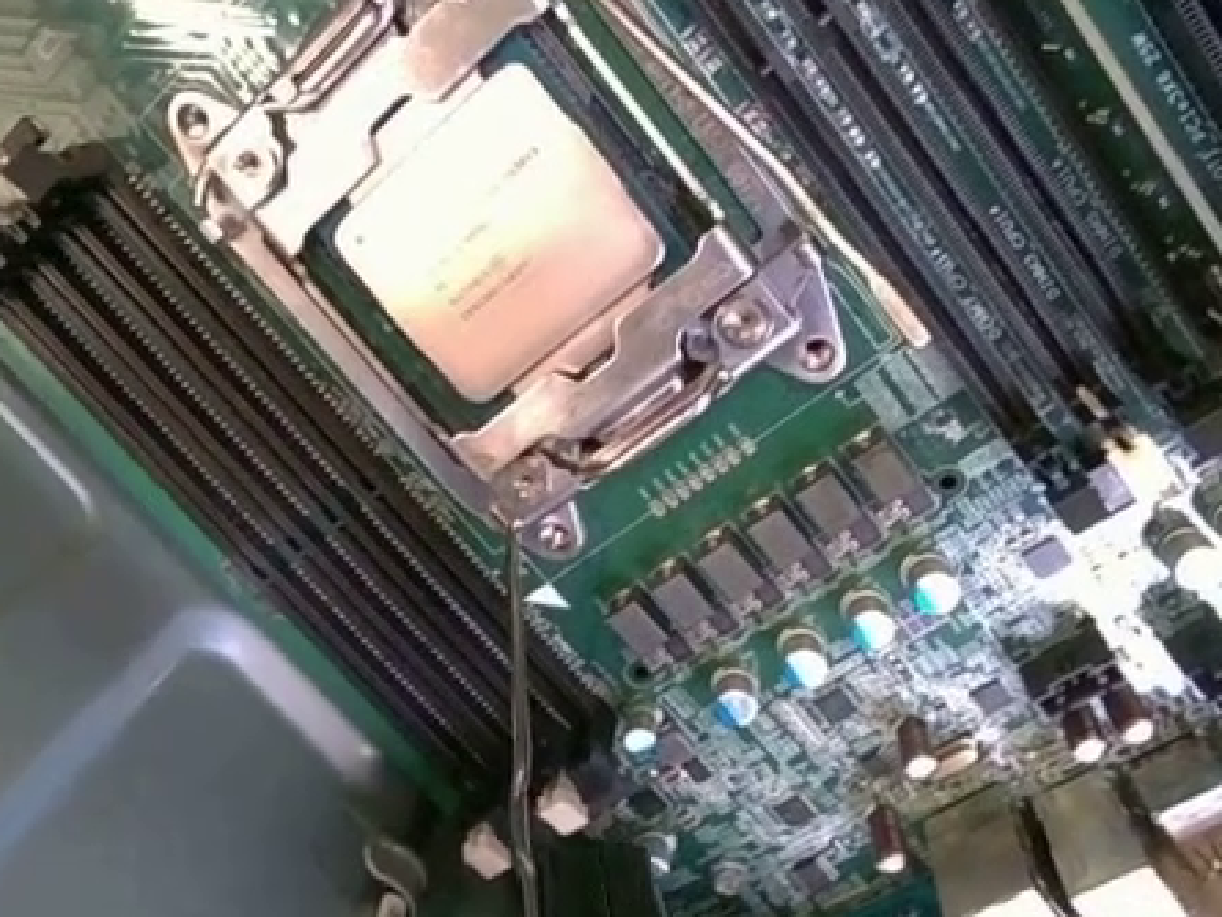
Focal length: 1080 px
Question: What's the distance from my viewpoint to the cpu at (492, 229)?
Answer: 0.171 metres

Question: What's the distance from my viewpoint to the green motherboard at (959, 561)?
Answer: 0.190 metres

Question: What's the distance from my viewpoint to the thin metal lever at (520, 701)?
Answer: 0.210 metres

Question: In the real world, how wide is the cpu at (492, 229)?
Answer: 0.043 metres

